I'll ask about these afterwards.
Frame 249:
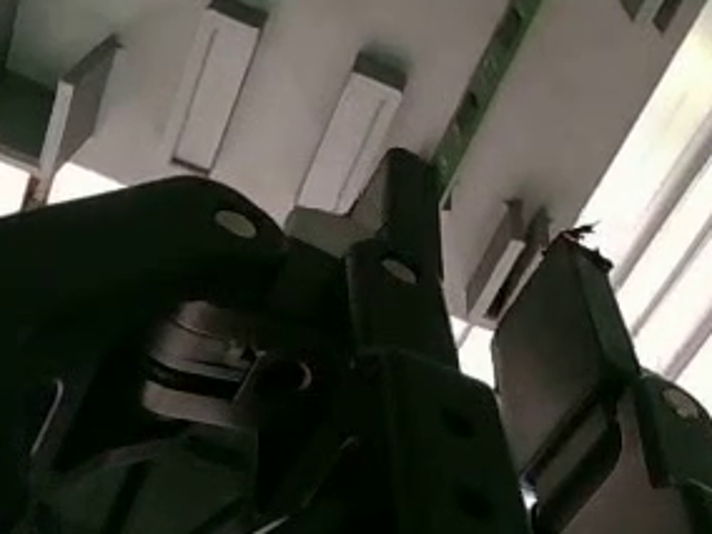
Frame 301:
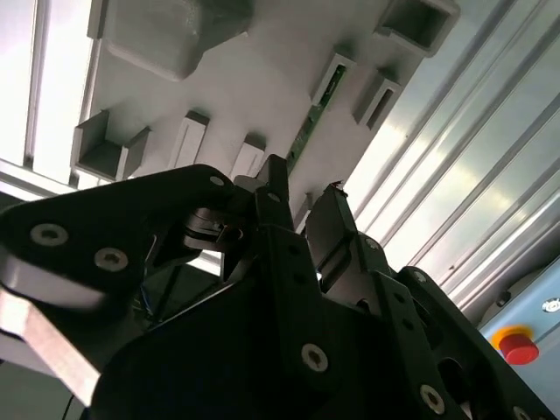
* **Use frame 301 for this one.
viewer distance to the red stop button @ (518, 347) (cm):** 30.5
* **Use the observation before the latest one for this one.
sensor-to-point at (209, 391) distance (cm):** 10.9
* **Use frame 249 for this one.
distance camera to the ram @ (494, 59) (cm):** 30.8
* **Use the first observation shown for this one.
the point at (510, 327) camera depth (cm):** 15.5
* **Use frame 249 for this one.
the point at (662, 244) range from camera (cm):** 34.5
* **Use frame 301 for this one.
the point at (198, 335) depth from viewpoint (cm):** 6.5
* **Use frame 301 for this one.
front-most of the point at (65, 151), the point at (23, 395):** point at (65, 151)
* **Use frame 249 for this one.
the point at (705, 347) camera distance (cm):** 36.4
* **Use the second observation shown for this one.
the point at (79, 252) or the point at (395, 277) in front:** point at (79, 252)
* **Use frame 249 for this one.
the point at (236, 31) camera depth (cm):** 30.5
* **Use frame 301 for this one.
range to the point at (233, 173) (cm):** 27.7
